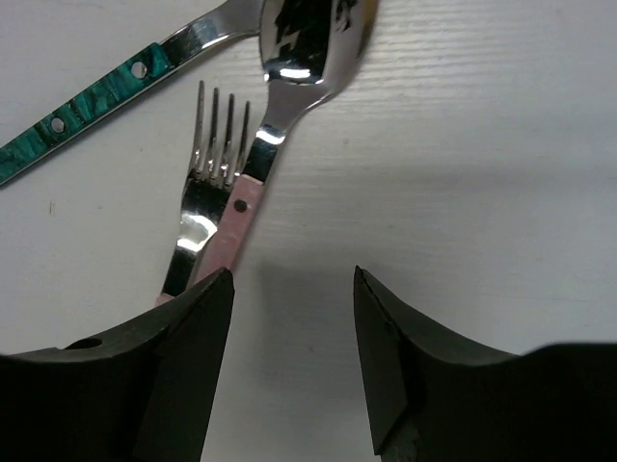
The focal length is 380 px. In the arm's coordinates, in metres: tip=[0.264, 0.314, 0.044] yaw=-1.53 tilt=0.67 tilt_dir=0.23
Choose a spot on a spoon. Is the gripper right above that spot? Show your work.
Spoon: at (313, 40)
Spot straight below the gripper: (305, 257)
Error right in the image: about 0.005 m
Error up in the image: about 0.091 m
Image right, in the arm's axes = (cos(yaw), sin(yaw)) = (cos(-1.53), sin(-1.53)) = (0.041, -0.999)
Image up, in the arm's axes = (-sin(yaw), cos(yaw)) = (0.999, 0.041)
Move = error right * image right + error up * image up = 0.005 * (0.041, -0.999) + 0.091 * (0.999, 0.041) = (0.091, -0.001) m
New position = tip + move = (0.264, 0.314) + (0.091, -0.001) = (0.355, 0.313) m
Length of the move = sqrt(0.091^2 + (-0.001)^2) = 0.091 m
Lined up (within 0.02 m)? 0.091 >= 0.02, so no
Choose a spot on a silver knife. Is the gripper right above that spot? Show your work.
Silver knife: at (234, 19)
Spot straight below the gripper: (305, 257)
Error right in the image: about -0.029 m
Error up in the image: about 0.102 m
Image right, in the arm's axes = (cos(yaw), sin(yaw)) = (cos(-1.53), sin(-1.53)) = (0.041, -0.999)
Image up, in the arm's axes = (-sin(yaw), cos(yaw)) = (0.999, 0.041)
Move = error right * image right + error up * image up = -0.029 * (0.041, -0.999) + 0.102 * (0.999, 0.041) = (0.101, 0.033) m
New position = tip + move = (0.264, 0.314) + (0.101, 0.033) = (0.365, 0.347) m
Length of the move = sqrt(0.101^2 + 0.033^2) = 0.106 m
Lined up (within 0.02 m)? 0.106 >= 0.02, so no
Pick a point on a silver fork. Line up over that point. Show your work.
Silver fork: at (217, 164)
Spot straight below the gripper: (305, 257)
Error right in the image: about -0.039 m
Error up in the image: about 0.044 m
Image right, in the arm's axes = (cos(yaw), sin(yaw)) = (cos(-1.53), sin(-1.53)) = (0.041, -0.999)
Image up, in the arm's axes = (-sin(yaw), cos(yaw)) = (0.999, 0.041)
Move = error right * image right + error up * image up = -0.039 * (0.041, -0.999) + 0.044 * (0.999, 0.041) = (0.042, 0.041) m
New position = tip + move = (0.264, 0.314) + (0.042, 0.041) = (0.306, 0.355) m
Length of the move = sqrt(0.042^2 + 0.041^2) = 0.059 m
Lined up before moving (within 0.02 m)? 0.059 >= 0.02, so no
